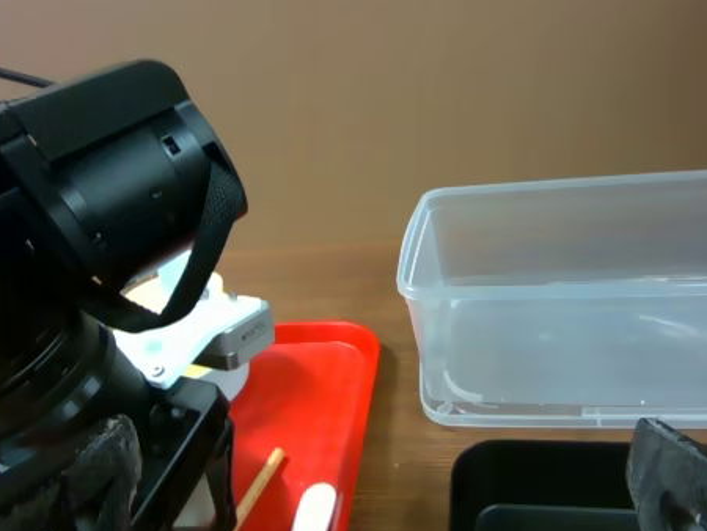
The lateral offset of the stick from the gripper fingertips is 3in left.
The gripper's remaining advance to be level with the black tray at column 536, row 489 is 5in.
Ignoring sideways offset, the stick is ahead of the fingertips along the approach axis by 7in.
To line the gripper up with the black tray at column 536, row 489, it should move 3in right and 6in down.
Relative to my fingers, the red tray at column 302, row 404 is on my left.
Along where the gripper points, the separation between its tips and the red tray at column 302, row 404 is 9in.
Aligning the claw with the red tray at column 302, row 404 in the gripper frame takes 2in left and 7in down.
